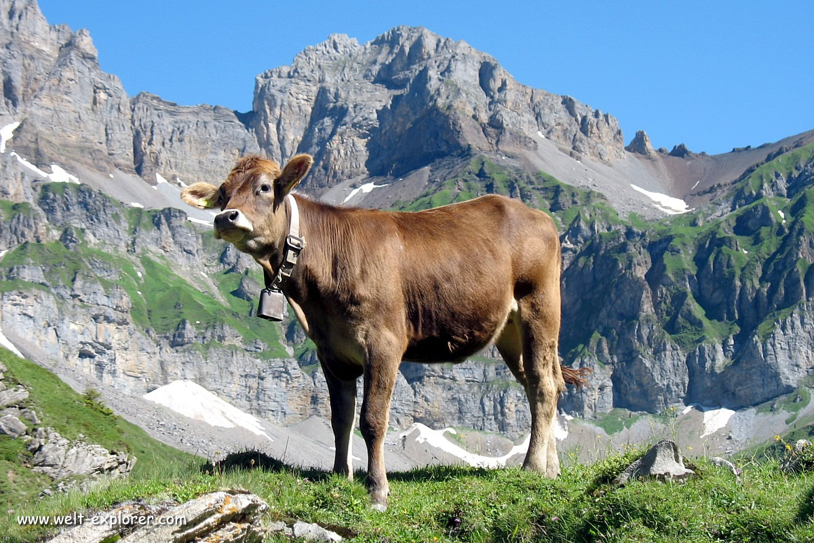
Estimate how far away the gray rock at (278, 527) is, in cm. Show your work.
Edge pixels: (267, 526), (292, 530)
True size ≈ 26.8 cm
Size in the image = sqrt((292 - 267)^2 + (530 - 526)^2) = 25 px
Focal length ≈ 880 px
Distance from the camera = focal length * true size / size in the image = 880 * 26.8 / 25 = 943.4 cm
